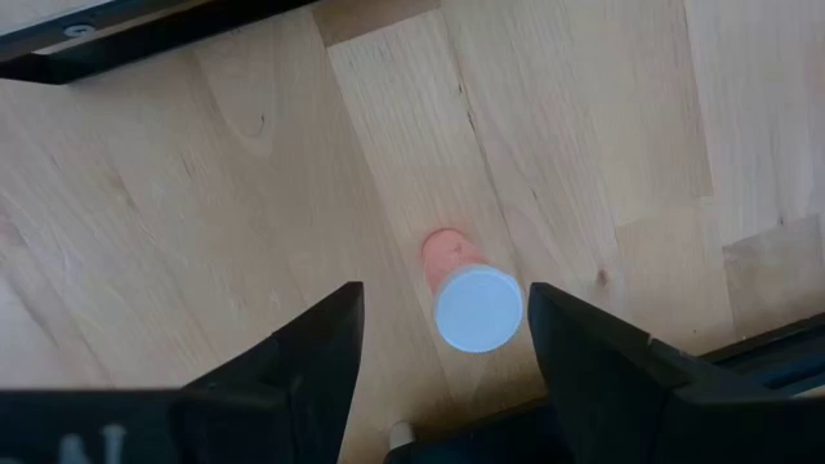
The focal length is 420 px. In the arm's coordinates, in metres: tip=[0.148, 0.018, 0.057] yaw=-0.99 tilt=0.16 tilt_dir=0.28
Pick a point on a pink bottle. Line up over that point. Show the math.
Pink bottle: pixel (471, 299)
Going straight down, the gripper lands at: (445, 280)
Error right in the picture ≈ 0.008 m
Error up in the picture ≈ -0.005 m
Picture right, in the arm's axes = (cos(yaw), sin(yaw)) = (cos(-0.99), sin(-0.99)) = (0.549, -0.836)
Picture up, in the arm's axes = (-sin(yaw), cos(yaw)) = (0.836, 0.549)
Move = error right · picture right + error up · picture up = 0.008 · (0.549, -0.836) + (-0.005) · (0.836, 0.549) = (0.000, -0.009) m
New position = tip + move = (0.148, 0.018) + (0.000, -0.009) = (0.148, 0.009) m
Distance to move = √(0.000² + (-0.009)²) = 0.009 m
Lined up to begin with (within 0.02 m)? 0.009 < 0.02, so yes
